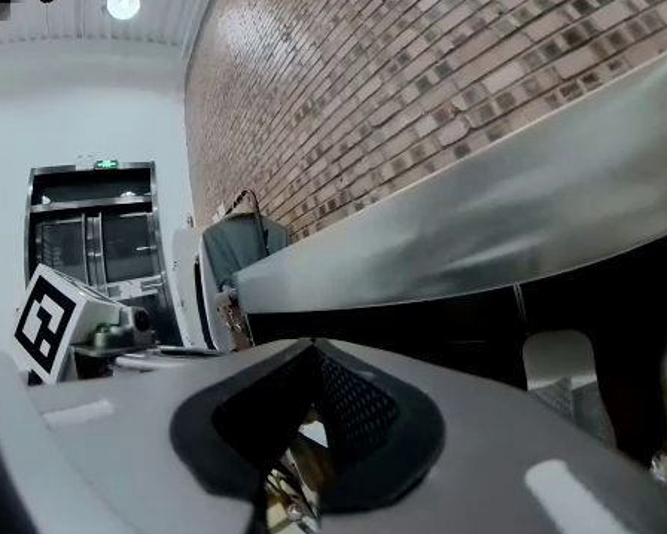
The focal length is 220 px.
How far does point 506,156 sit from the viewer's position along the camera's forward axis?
9.1 centimetres

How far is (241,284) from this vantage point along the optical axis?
385 millimetres

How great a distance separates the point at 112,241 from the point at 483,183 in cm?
363.6

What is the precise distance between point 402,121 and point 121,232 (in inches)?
137.57

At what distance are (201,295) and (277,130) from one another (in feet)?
3.707

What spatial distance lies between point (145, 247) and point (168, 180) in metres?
1.049

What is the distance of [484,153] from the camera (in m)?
0.098

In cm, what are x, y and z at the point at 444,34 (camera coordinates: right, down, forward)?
(34.1, -64.9, 40.8)

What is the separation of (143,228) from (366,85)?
131.30 inches

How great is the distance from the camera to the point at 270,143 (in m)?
1.134

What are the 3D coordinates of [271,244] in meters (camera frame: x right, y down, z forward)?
(-0.294, -0.102, 1.040)

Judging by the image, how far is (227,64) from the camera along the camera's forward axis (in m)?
1.397

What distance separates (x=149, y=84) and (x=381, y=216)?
486.7 cm

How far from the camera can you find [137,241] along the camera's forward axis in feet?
7.955

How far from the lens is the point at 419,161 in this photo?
0.601m

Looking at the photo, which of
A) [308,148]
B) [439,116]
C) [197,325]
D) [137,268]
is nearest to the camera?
[439,116]

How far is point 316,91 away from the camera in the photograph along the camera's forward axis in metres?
0.801

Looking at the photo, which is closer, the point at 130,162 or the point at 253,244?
the point at 253,244

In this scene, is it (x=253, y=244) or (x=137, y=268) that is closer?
(x=253, y=244)

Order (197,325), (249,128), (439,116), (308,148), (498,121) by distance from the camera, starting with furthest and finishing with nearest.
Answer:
(197,325)
(249,128)
(308,148)
(439,116)
(498,121)

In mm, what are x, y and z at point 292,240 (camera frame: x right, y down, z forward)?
(-215, -138, 1160)

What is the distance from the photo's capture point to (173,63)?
101.48 inches

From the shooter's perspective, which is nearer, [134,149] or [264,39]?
[264,39]
